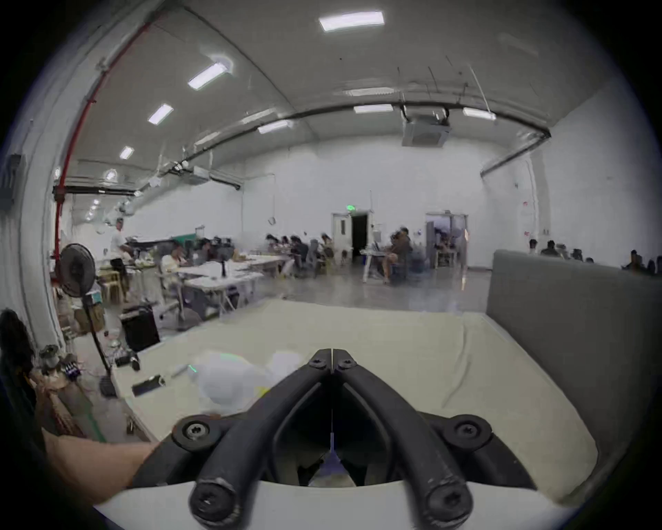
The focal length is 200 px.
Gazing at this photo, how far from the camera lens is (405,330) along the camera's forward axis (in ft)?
3.512

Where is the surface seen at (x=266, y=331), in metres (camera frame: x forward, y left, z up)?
(1.079, 0.382, -0.392)

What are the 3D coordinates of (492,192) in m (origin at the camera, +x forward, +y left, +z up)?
(5.419, -6.095, 2.746)

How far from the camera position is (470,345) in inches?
31.30

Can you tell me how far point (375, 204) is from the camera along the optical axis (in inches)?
271.60

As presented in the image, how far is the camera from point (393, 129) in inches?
239.77

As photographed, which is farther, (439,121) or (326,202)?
(326,202)

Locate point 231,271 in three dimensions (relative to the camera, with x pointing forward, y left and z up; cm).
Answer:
(173.3, 95.6, -6.4)

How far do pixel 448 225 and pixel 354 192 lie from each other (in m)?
3.708

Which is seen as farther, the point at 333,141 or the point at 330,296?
the point at 333,141

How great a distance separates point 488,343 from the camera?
2.551ft

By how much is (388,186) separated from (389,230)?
1657 mm

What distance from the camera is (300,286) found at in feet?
14.117

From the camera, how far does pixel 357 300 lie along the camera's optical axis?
327.4cm

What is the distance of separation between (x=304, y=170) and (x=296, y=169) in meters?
0.385

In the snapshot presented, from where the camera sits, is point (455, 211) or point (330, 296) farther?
point (455, 211)

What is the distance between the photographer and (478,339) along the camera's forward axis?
837 mm

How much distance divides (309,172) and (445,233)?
584.2cm

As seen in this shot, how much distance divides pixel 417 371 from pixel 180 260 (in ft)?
10.221

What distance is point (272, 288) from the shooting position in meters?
4.072

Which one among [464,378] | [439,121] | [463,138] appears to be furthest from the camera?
[463,138]

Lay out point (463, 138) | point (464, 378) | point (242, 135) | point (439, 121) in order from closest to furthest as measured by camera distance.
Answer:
point (464, 378)
point (439, 121)
point (242, 135)
point (463, 138)

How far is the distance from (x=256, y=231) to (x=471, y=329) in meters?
8.901
